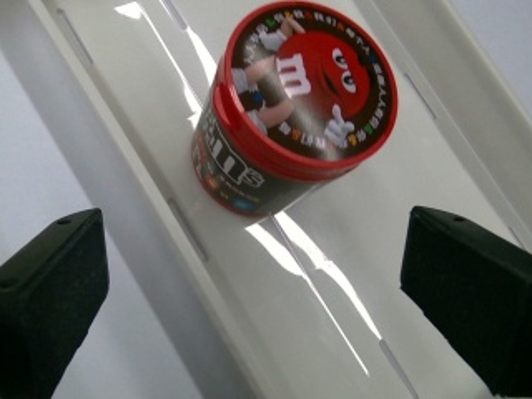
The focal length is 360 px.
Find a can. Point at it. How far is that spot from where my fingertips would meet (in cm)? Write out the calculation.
Where the fingertips would meet: at (252, 220), depth ~ 11.2 cm
Can: at (296, 120), depth ~ 11.3 cm
Ahead = object depth - fingertip depth = 11.3 - 11.2 = 0.1 cm
Right of the fingertips ~ 1.4 cm
Down from the fingertips ~ -3.1 cm
Distance = sqrt(ahead**2 + right**2 + down**2) = sqrt(0.1**2 + 1.4**2 + (-3.1)**2) = 3.4 cm
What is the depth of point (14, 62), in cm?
17.6
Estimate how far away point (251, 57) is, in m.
0.116
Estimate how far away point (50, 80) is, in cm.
17.8
